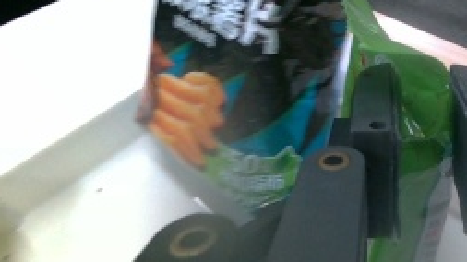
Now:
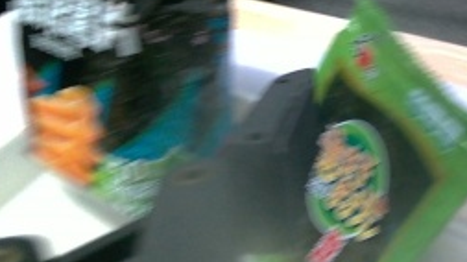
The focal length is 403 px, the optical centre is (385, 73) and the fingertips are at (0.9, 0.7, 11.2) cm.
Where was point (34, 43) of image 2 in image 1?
[177, 23]
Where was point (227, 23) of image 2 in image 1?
[346, 27]
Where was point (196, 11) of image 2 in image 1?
[324, 15]
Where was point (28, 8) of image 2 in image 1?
out of view
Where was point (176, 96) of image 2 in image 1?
[298, 98]
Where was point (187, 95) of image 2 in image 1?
[307, 97]
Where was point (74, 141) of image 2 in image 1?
[191, 123]
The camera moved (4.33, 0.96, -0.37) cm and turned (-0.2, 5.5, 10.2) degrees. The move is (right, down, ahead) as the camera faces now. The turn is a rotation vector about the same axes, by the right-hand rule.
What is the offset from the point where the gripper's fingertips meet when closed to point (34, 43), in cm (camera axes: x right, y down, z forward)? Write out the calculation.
Match in image 1: (177, 23)
Lens distortion: small
Without the rotation = (177, 23) rotated by (0.2, -5.5, -10.2) degrees = (119, 62)
Shift in x = 119 - 34 = 85 px
Pixels from centre = 119 - 385 = -266 px
Depth = (focal length * move right - pixels from centre * move ahead) / shift = (403 * 4.33 - (-266) * (-0.37)) / 85 = (1744.99 - 98.42) / 85 = 1646.57 / 85 = 19.4 cm
Right of the camera: about -17.1 cm
Down from the camera: about -1.4 cm
From the fingertips = (right, down, depth) - fingertips = (-17.1, -1.4, 19.4) - (0.9, 0.7, 11.2) = (-18.0, -2.1, 8.2) cm
Between the fingers? no
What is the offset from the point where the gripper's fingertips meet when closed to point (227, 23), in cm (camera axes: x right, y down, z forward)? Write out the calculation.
Match in image 1: (346, 27)
Lens distortion: small
Without the rotation = (346, 27) rotated by (0.2, -5.5, -10.2) degrees = (299, 36)
Shift in x = 299 - 227 = 72 px
Pixels from centre = 299 - 385 = -86 px
Depth = (focal length * move right - pixels from centre * move ahead) / shift = (403 * 4.33 - (-86) * (-0.37)) / 72 = (1744.99 - 31.82) / 72 = 1713.17 / 72 = 23.8 cm
Right of the camera = (x - centre x) * depth / focal length = (227 - 385) * 23.8 / 403 = -9.3 cm
Down from the camera = (y - centre y) * depth / focal length = (23 - 73) * 23.8 / 403 = -3.0 cm
From the fingertips = (right, down, depth) - fingertips = (-9.3, -3.0, 23.8) - (0.9, 0.7, 11.2) = (-10.2, -3.7, 12.6) cm
Between the fingers? no
